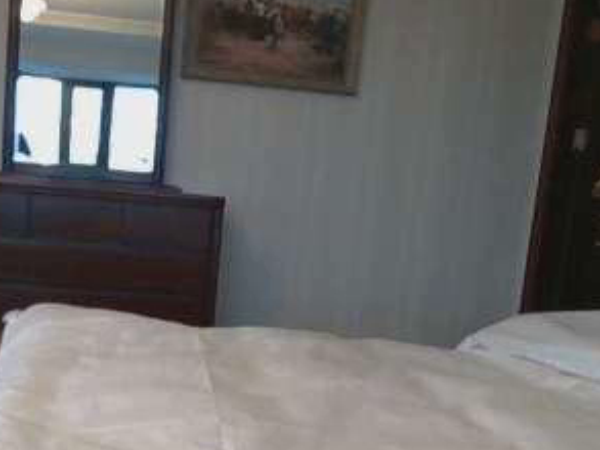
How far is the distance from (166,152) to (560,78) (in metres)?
1.839

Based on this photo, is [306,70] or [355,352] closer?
[355,352]

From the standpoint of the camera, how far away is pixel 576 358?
62.05 inches

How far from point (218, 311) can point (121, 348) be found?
2.378m

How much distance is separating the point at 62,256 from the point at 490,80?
2.143 m

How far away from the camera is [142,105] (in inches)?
139.89

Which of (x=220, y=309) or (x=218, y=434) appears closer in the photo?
(x=218, y=434)

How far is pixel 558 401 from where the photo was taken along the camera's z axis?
129.4 cm

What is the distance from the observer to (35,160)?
345.6cm

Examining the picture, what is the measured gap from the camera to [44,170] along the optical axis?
3.460m

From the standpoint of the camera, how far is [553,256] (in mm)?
3892

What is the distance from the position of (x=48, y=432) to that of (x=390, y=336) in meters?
3.080

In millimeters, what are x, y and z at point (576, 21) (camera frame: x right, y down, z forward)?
(1239, -905, 3883)

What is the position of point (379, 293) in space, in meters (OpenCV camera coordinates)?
(0.374, 0.332, 3.870)

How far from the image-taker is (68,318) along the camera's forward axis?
61.88 inches

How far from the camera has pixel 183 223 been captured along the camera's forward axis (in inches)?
125.01

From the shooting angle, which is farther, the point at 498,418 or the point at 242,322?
the point at 242,322

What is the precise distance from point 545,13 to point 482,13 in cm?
31.4

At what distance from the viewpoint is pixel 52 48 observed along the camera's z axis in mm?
3460

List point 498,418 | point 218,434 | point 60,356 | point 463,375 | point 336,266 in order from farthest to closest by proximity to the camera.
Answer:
point 336,266 → point 463,375 → point 60,356 → point 498,418 → point 218,434

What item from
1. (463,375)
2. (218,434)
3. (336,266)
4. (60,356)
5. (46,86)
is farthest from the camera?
(336,266)

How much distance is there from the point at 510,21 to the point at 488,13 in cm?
11.7

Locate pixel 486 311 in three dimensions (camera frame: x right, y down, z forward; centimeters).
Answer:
(90.2, 43.2, 399.6)
